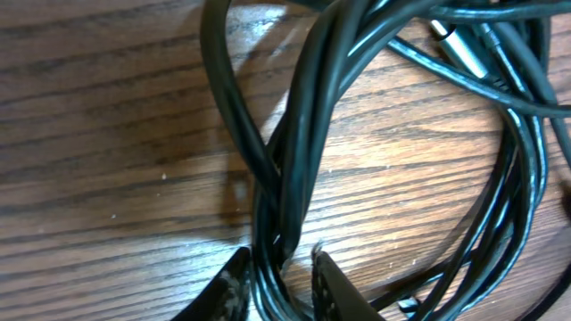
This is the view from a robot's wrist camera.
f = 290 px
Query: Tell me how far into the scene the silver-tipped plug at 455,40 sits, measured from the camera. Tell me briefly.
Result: In camera coordinates, the silver-tipped plug at 455,40 has a depth of 3.6 inches.
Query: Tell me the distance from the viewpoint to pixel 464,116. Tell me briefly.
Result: The z-distance from the camera to pixel 464,116 is 4.4 inches.
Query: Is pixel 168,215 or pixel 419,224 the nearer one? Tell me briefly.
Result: Of pixel 168,215 and pixel 419,224, the camera is closer to pixel 168,215.
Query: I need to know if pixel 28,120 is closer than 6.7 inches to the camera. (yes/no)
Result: yes
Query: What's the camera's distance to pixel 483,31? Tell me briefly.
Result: Pixel 483,31 sits 3.6 inches from the camera.
